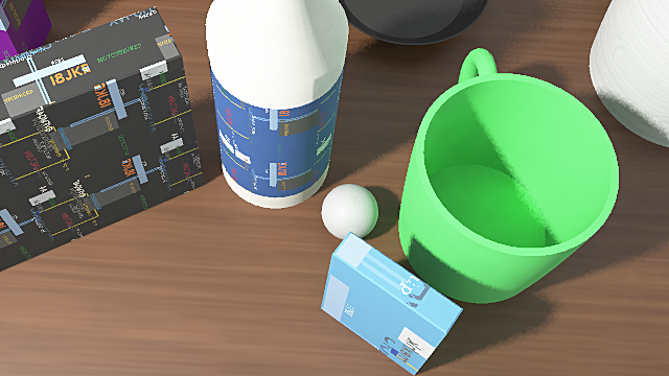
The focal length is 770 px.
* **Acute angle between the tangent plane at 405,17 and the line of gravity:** 90 deg
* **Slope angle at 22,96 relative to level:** 0 deg
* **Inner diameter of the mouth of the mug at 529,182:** 9.1cm
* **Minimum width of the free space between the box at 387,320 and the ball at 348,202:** 2.5cm
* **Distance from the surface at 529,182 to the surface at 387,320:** 13.9cm
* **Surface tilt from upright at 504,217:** 90 deg
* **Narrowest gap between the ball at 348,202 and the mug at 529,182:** 1.2cm
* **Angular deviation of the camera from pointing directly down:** 26 deg
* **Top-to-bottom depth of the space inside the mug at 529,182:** 8.4cm
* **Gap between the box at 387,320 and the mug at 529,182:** 2.8cm
